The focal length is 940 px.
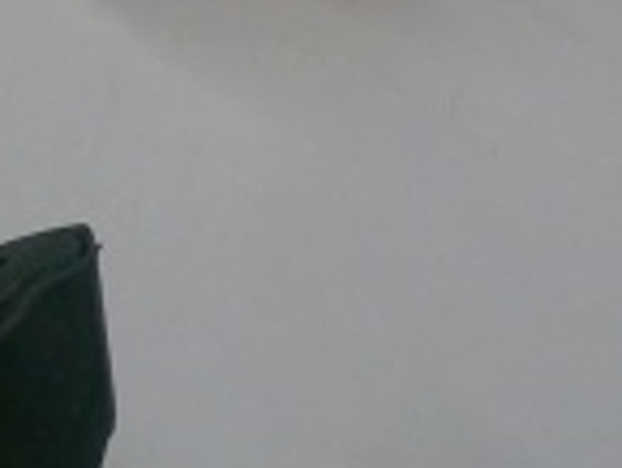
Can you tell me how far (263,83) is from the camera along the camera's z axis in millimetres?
245

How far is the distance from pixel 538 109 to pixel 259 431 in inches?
5.99

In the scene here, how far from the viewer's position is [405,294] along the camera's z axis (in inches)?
8.03

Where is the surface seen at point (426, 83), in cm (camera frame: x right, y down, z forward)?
(3.4, -4.4, 26.8)

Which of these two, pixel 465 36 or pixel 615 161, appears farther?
pixel 465 36

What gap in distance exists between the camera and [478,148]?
253mm

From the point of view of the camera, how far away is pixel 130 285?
18.6 cm

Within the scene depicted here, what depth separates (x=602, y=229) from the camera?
0.242 meters

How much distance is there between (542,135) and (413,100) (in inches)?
1.61

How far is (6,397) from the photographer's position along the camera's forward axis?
0.075 m

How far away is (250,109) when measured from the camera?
0.236 m

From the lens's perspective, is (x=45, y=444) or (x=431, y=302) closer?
(x=45, y=444)

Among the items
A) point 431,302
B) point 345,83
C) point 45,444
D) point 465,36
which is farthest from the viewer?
point 465,36

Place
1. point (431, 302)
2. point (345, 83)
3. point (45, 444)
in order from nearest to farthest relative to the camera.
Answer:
point (45, 444), point (431, 302), point (345, 83)

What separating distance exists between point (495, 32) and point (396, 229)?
11.6 cm

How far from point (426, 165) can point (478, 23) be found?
0.089m

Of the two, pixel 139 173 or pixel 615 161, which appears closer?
pixel 139 173

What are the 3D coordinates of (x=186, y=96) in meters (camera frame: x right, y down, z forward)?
(-0.029, -0.034, 0.233)

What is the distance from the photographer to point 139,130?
21.9cm

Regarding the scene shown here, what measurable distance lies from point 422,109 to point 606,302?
0.251 feet

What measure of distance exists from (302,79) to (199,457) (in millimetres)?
121

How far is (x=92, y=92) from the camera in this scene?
0.224m

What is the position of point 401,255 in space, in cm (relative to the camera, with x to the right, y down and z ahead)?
(2.1, 0.5, 21.3)
